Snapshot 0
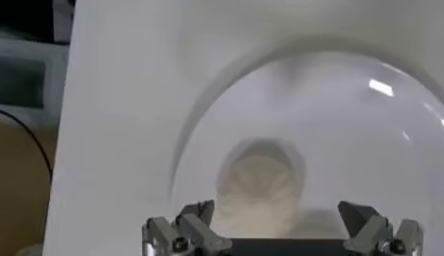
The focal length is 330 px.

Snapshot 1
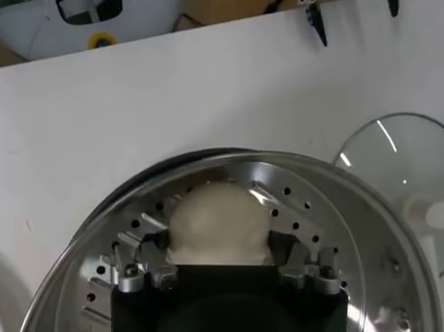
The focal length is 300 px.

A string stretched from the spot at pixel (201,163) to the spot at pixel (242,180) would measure 6.0 centimeters.
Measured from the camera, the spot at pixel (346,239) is 28.8 centimeters away.
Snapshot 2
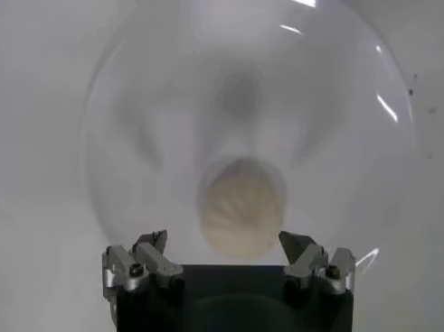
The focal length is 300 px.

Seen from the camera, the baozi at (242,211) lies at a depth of 29.7 centimeters.
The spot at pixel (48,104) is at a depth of 27.1 centimeters.
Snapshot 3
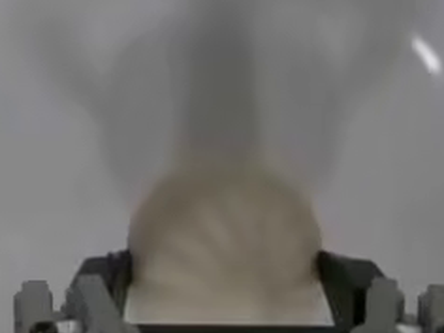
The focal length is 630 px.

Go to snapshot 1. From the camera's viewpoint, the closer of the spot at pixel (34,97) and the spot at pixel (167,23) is the spot at pixel (34,97).
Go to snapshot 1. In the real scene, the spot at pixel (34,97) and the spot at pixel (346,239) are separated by 38.0 centimeters, point to point.
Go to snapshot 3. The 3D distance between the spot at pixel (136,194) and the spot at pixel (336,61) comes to 10.9 centimeters.
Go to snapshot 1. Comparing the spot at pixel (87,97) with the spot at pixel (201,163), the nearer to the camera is the spot at pixel (201,163).
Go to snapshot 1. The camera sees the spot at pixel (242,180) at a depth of 25.9 centimeters.
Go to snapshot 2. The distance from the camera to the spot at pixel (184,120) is 28.6 centimeters.
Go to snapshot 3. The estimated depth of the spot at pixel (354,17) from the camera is 28.4 centimeters.
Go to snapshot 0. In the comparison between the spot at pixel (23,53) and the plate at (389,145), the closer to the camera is the plate at (389,145).
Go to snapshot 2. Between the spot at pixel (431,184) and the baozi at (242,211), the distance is 20.9 centimeters.
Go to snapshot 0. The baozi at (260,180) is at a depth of 34.1 centimeters.
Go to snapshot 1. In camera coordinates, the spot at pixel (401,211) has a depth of 48.2 centimeters.
